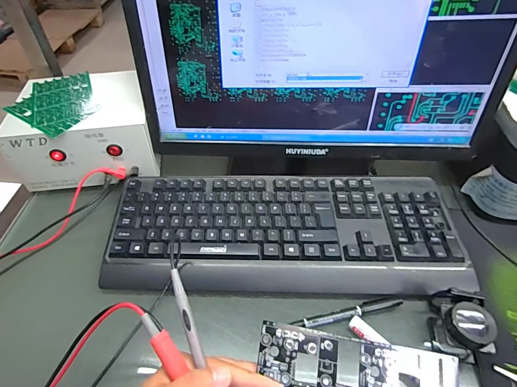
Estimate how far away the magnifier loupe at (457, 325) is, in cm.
33.8
